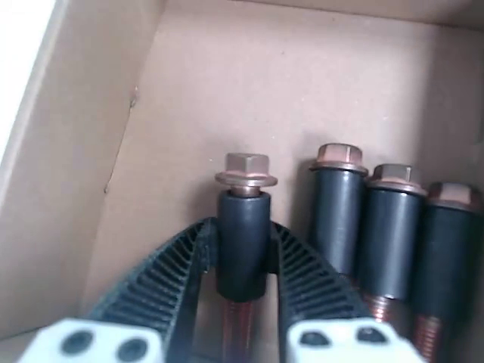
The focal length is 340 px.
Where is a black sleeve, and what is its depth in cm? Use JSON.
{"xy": [337, 219], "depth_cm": 11.5}
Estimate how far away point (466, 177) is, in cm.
12.7
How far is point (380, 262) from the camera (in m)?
0.112
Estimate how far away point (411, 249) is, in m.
0.112
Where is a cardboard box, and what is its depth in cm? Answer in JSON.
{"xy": [91, 151], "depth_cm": 13.2}
